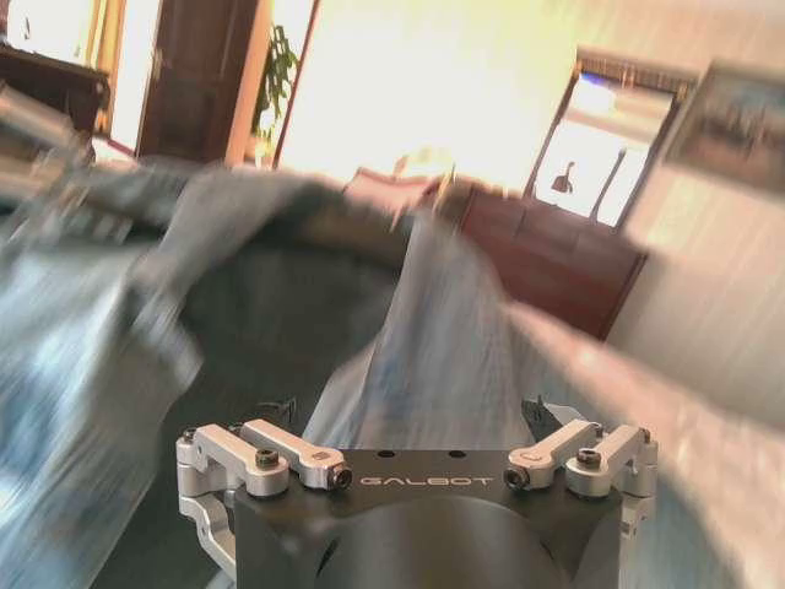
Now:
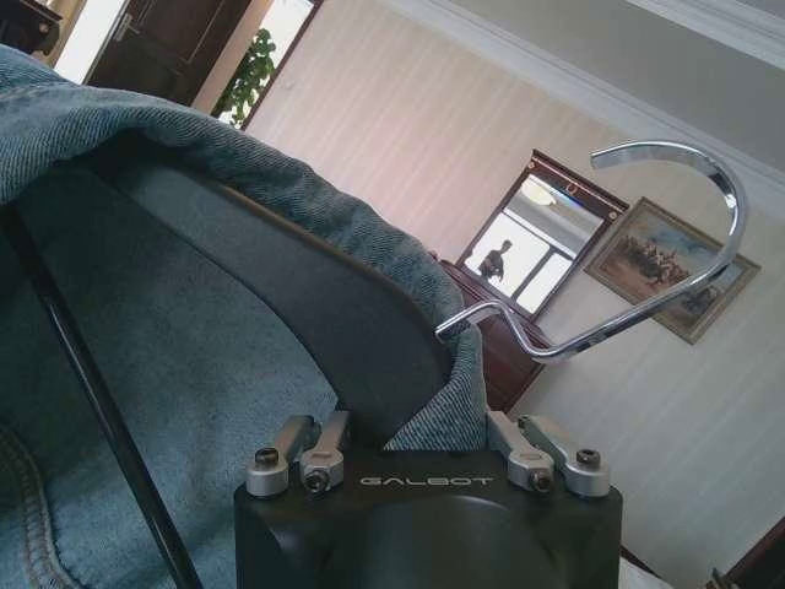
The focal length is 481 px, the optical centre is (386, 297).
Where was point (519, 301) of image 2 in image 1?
[598, 217]
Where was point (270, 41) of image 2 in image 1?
[286, 34]
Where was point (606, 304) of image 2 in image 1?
[694, 192]
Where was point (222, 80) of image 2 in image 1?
[254, 83]
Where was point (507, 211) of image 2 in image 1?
[563, 125]
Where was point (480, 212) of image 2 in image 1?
[536, 134]
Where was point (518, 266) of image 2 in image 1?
[589, 178]
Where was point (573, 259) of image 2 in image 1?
[646, 155]
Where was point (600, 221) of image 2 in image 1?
[667, 106]
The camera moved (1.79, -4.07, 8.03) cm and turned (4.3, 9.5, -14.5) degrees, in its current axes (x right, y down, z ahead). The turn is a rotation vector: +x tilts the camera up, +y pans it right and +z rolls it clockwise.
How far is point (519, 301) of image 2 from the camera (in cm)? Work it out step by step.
Same point in image 1: (598, 217)
Lens distortion: small
With the camera's turn undone = (598, 217) rotated by (-4.3, -9.5, 14.5) degrees = (516, 299)
Parallax in x = 516 - 519 = -3 px, too small to triangulate
Depth ≈ 326.2 cm
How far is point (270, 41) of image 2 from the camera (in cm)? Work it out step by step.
Same point in image 1: (286, 34)
Lens distortion: small
With the camera's turn undone = (286, 34) rotated by (-4.3, -9.5, 14.5) degrees = (272, 44)
Parallax in y = 44 - 41 = 3 px, too small to triangulate
Depth ≈ 494.9 cm
